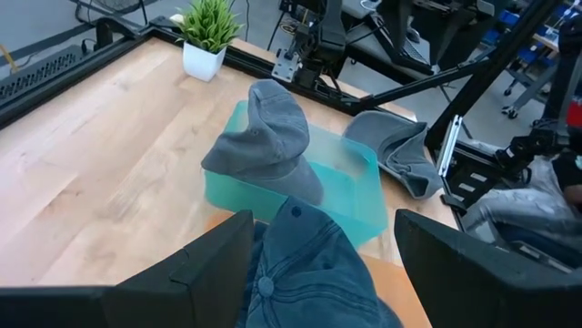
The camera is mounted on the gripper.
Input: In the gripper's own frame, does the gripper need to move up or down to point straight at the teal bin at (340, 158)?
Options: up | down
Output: down
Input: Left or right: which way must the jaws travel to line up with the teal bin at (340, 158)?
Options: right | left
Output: right
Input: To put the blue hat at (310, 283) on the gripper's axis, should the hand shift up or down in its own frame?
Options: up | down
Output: down
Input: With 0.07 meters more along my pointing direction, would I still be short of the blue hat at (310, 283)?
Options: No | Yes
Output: Yes
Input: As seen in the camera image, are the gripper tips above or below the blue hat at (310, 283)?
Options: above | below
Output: above
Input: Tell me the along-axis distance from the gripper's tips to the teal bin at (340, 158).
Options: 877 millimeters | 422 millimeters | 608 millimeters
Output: 422 millimeters
